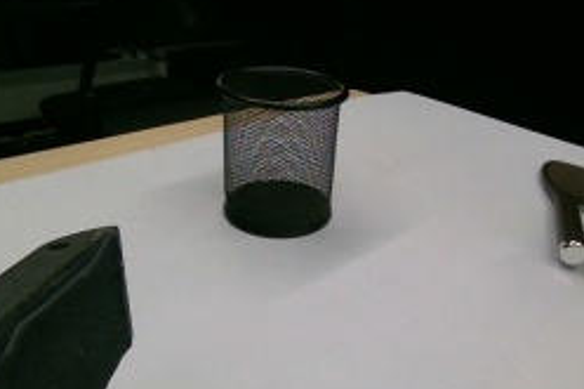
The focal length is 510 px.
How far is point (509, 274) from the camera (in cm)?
35.4
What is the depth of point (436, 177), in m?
0.481
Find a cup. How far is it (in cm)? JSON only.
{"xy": [281, 142], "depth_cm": 32.9}
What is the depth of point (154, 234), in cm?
35.7
